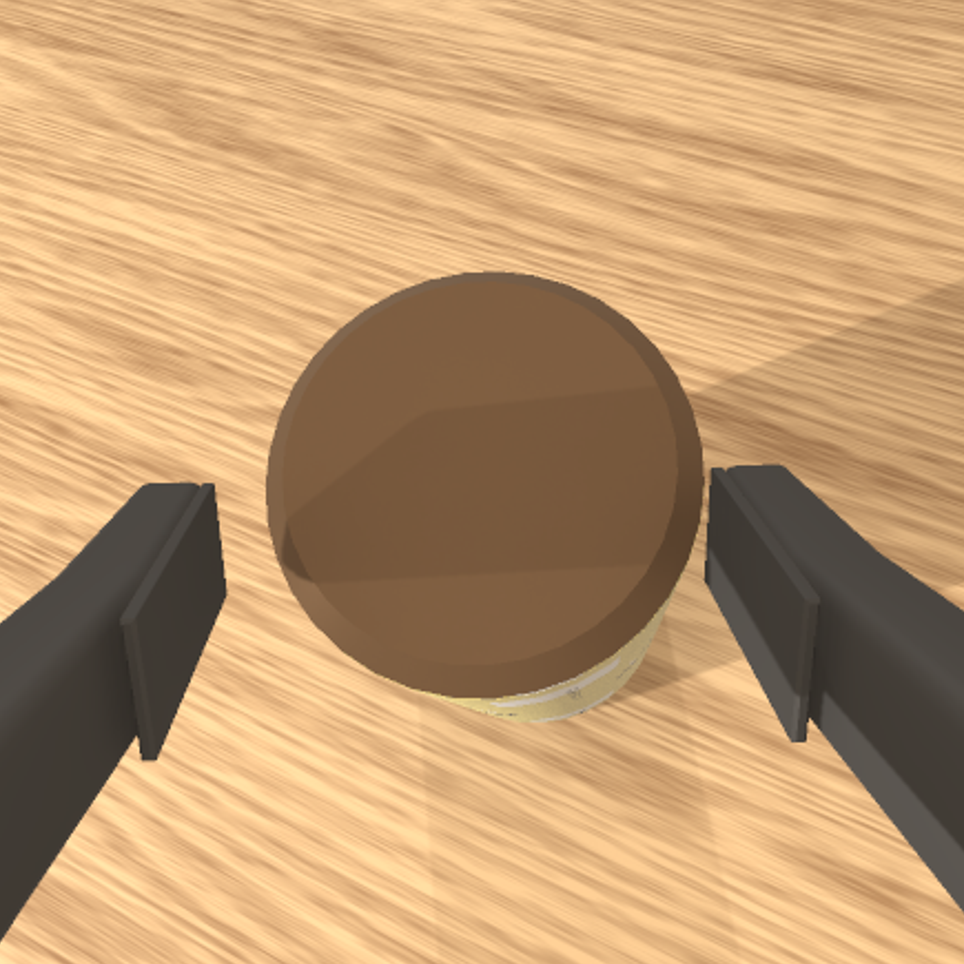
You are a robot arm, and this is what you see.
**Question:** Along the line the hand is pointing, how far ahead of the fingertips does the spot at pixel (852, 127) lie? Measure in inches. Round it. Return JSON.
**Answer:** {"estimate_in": 7}

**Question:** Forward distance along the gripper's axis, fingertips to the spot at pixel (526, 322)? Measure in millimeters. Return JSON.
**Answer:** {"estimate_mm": 21}

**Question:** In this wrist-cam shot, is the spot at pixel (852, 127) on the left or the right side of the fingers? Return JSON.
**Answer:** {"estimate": "right"}

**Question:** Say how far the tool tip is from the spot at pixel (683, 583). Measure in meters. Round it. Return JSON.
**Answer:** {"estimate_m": 0.13}

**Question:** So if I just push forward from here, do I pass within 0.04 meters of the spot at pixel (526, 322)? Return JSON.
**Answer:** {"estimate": true}

